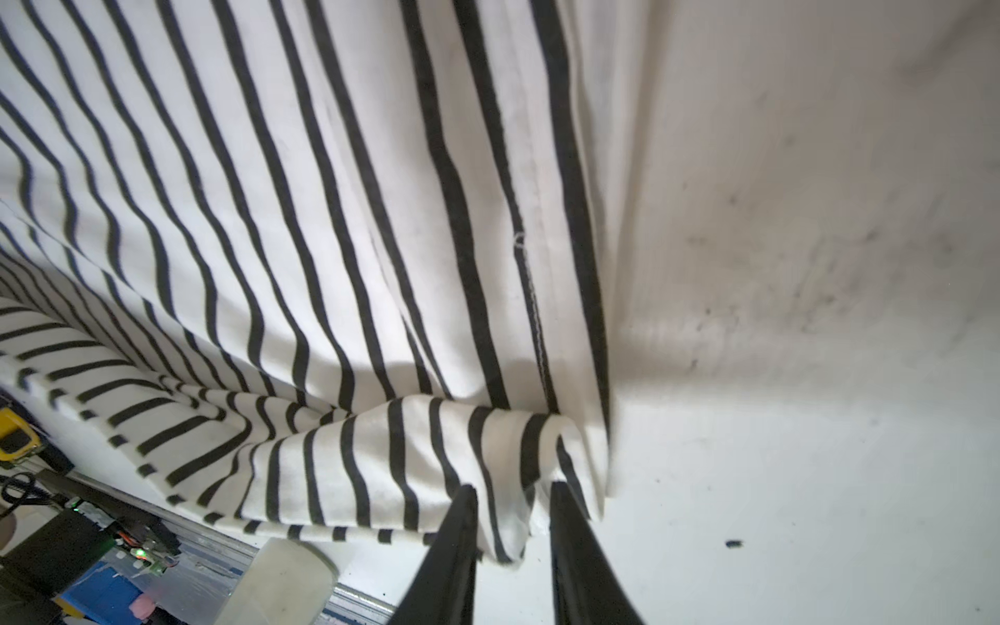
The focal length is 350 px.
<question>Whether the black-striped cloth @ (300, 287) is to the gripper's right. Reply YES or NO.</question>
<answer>NO</answer>
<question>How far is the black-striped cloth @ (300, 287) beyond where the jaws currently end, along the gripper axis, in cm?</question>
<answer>5.0 centimeters more.</answer>
